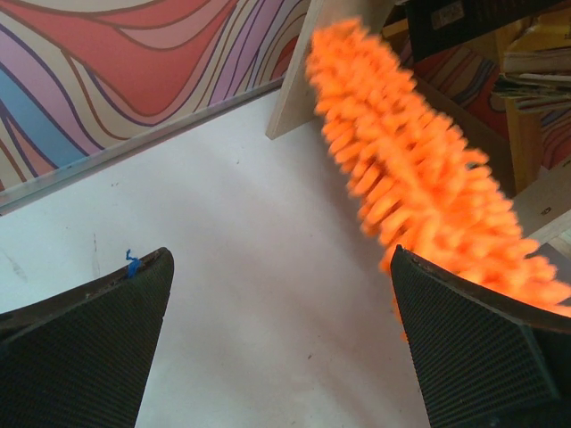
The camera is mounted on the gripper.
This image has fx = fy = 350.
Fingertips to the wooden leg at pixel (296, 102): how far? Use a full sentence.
The gap from the gripper tips to the wooden leg at pixel (296, 102) is around 26.7 cm.
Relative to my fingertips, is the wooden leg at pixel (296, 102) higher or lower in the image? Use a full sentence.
In the image, the wooden leg at pixel (296, 102) appears higher than the fingertips.
